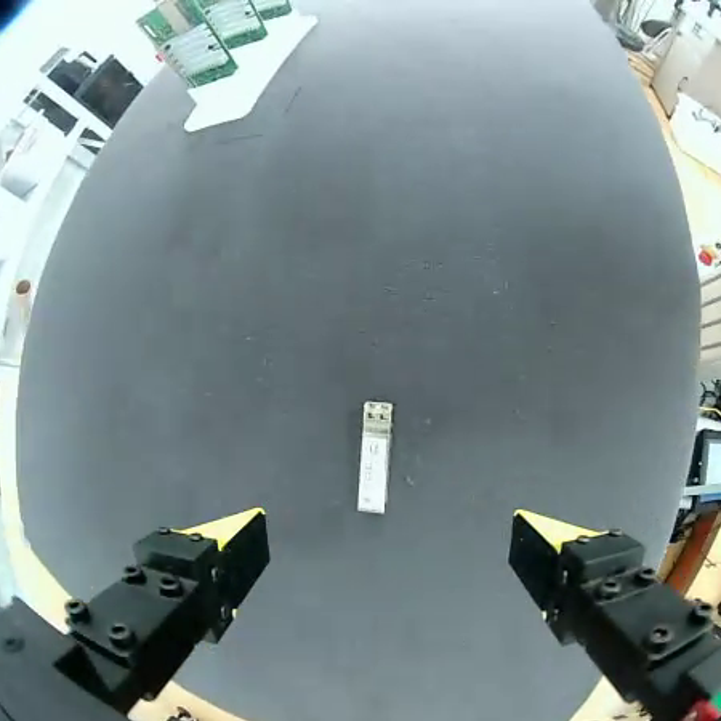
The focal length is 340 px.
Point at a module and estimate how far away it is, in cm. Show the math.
Position in the image: (372, 457)
Edge pixels: (371, 511), (378, 401)
Apparent span = √((378 − 371)² + (511 − 401)²) = 110 px
True span ≈ 5.7 cm
Distance from the camera = focal length × true span / apparent span = 340 × 5.7 / 110 = 17.6 cm
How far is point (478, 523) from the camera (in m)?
0.16
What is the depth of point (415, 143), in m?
0.18
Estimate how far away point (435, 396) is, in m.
0.17
